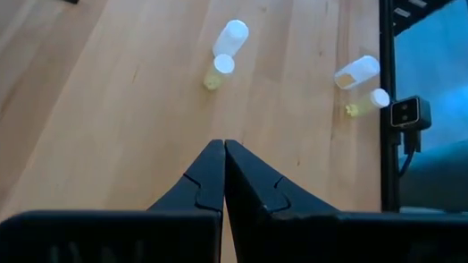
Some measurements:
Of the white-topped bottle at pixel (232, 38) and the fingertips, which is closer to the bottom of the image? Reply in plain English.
The fingertips are nearer the bottom of the image than the white-topped bottle at pixel (232, 38).

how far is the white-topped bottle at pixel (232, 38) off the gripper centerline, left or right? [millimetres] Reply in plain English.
The lateral offset of the white-topped bottle at pixel (232, 38) from the gripper fingertips is 36 millimetres to the right.

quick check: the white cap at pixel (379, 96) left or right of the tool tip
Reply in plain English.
The side of the gripper that the white cap at pixel (379, 96) is on is the right.

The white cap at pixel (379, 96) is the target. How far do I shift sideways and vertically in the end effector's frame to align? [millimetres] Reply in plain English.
The sideways and vertical offset from the gripper's axis to the white cap at pixel (379, 96) is 252 millimetres to the right and 74 millimetres down.

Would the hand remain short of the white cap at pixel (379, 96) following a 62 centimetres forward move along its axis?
no

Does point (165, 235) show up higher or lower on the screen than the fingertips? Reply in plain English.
Point (165, 235) is lower in the image.

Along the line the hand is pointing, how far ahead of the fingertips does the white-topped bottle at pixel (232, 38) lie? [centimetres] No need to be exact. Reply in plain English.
Projected onto the approach axis, the distance from the fingertips to the white-topped bottle at pixel (232, 38) comes to 29 centimetres.

